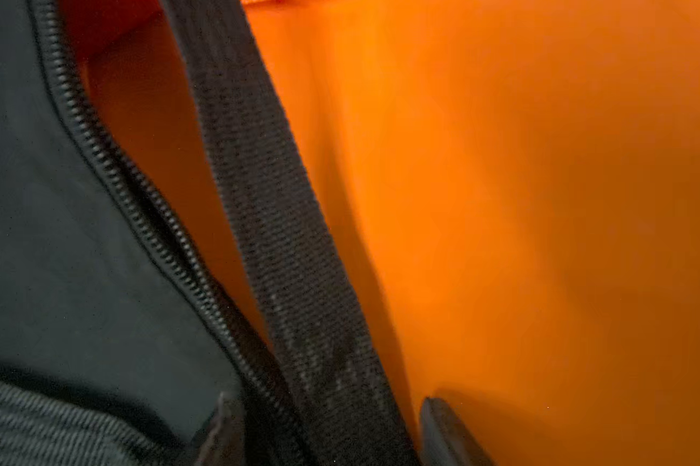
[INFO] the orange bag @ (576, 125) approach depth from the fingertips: 4 centimetres
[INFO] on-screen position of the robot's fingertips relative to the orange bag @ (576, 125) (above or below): Below
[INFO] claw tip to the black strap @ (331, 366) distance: 2 centimetres
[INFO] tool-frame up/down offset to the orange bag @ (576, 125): Up: 6 centimetres
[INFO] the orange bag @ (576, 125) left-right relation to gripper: Right
